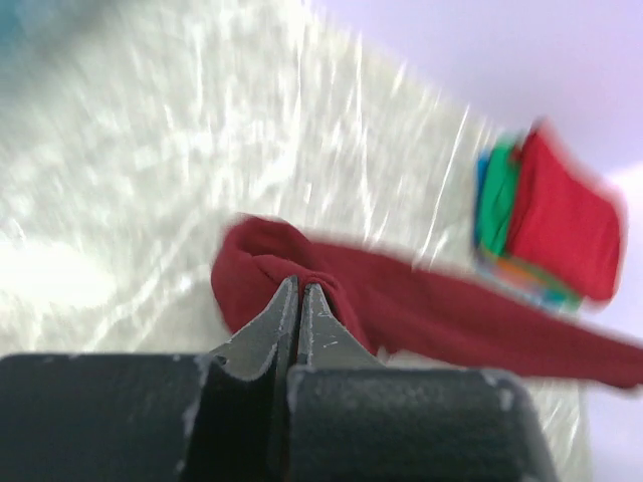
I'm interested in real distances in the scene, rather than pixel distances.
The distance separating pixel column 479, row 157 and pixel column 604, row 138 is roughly 8.4 inches.
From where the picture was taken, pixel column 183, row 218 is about 16.6 inches away.
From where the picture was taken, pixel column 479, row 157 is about 29.3 inches away.
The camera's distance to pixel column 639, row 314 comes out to 27.1 inches.
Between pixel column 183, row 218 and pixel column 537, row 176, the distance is 20.2 inches.
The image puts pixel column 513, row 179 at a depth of 24.3 inches.
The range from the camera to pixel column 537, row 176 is 23.4 inches.
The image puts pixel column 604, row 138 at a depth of 27.4 inches.
